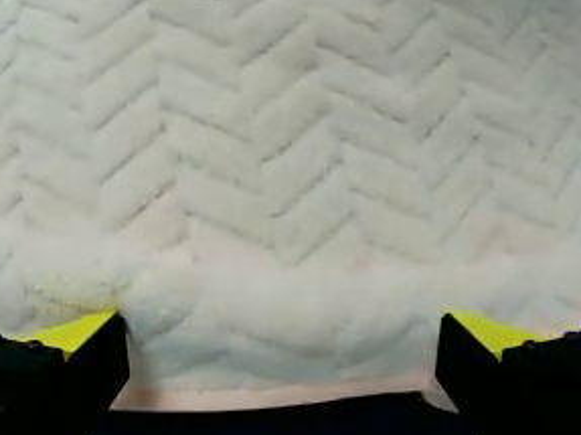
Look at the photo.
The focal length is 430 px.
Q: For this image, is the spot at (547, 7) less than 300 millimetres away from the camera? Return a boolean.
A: true
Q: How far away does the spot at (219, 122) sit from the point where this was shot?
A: 128 millimetres
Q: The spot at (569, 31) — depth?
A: 154 millimetres
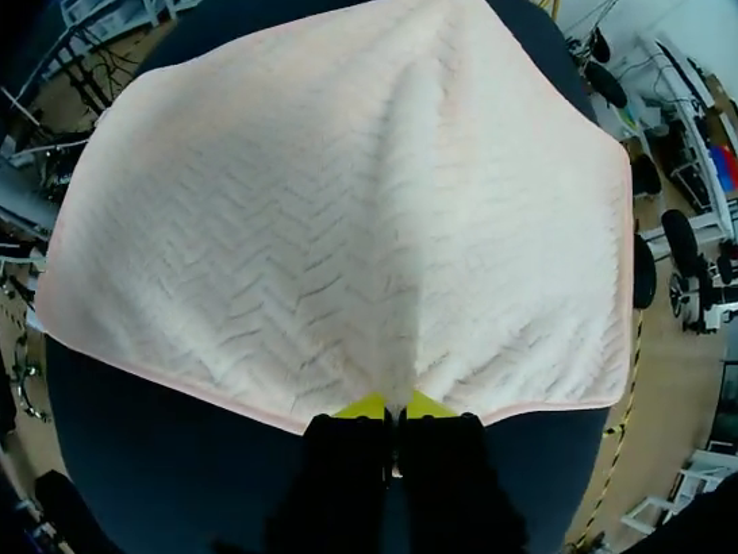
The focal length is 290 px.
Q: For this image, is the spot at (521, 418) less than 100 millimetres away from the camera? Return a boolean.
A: false
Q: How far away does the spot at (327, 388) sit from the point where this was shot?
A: 156 millimetres
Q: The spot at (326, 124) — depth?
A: 190 millimetres
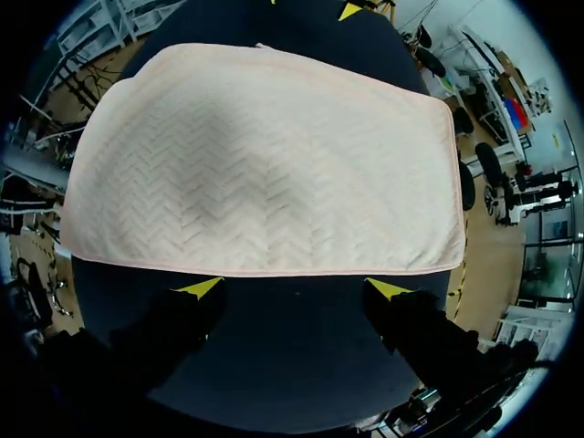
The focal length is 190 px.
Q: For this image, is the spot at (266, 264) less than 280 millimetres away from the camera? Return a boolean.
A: true
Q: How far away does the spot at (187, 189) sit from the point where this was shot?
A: 200 millimetres
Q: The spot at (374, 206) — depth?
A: 235 millimetres
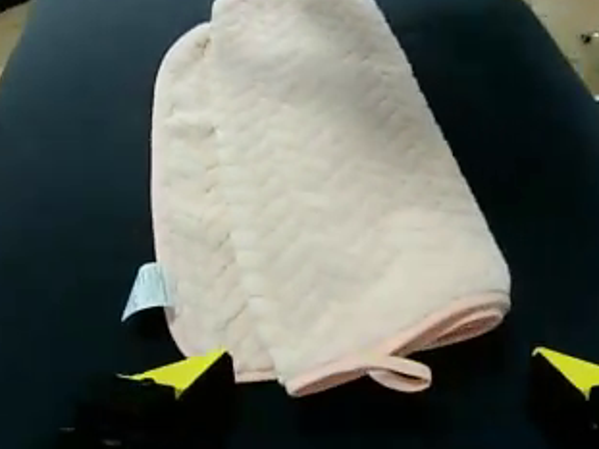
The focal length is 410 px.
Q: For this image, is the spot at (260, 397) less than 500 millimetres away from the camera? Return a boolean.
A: true
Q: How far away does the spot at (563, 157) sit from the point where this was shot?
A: 330 millimetres
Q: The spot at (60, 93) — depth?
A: 333 millimetres
